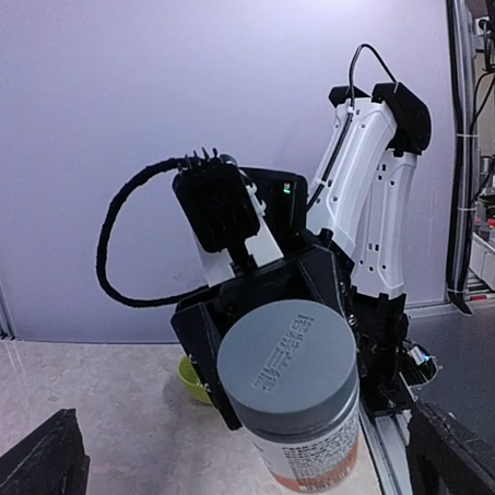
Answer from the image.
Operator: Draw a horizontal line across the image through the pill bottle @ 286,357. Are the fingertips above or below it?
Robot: Below.
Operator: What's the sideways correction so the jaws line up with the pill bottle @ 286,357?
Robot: 1.5 centimetres right.
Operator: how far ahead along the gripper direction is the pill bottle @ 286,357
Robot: 3.8 centimetres.
